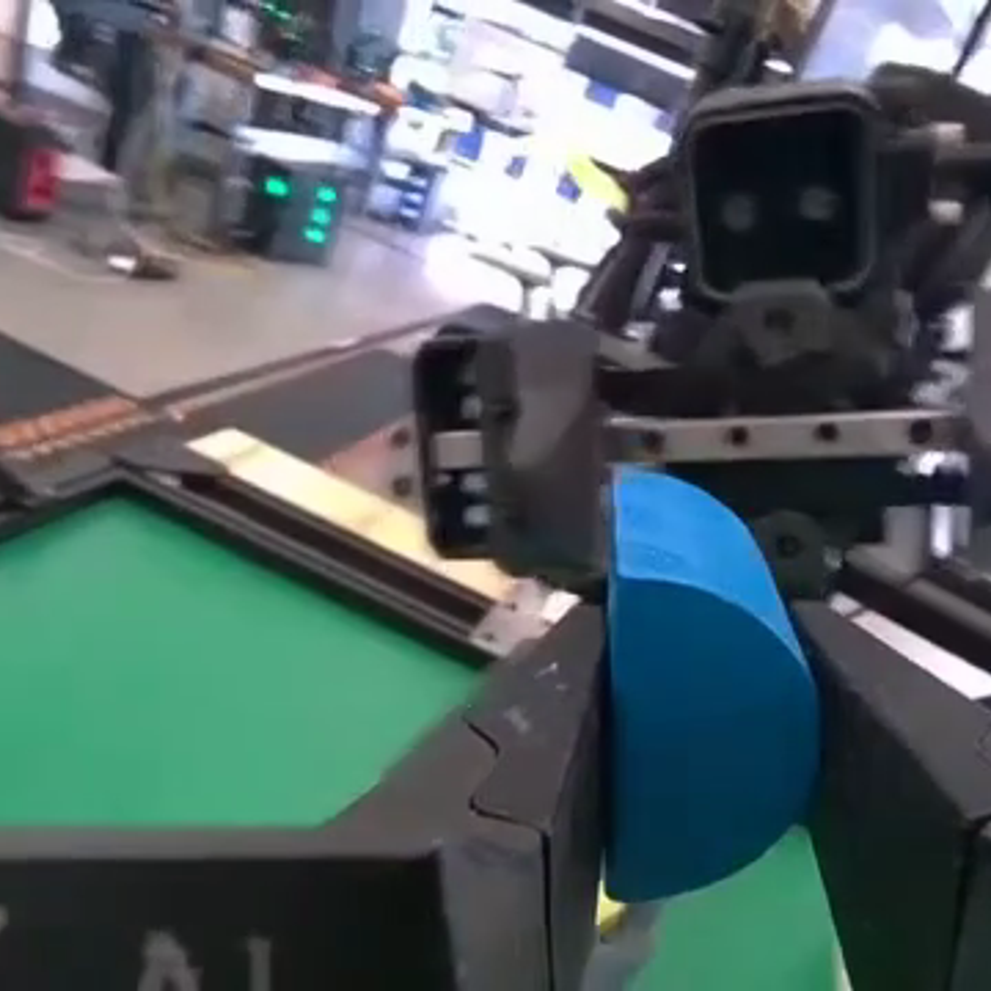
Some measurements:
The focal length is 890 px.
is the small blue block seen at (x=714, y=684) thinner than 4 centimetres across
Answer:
yes
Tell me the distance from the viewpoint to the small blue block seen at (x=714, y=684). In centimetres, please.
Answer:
8.7
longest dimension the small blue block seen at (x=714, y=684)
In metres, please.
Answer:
0.044
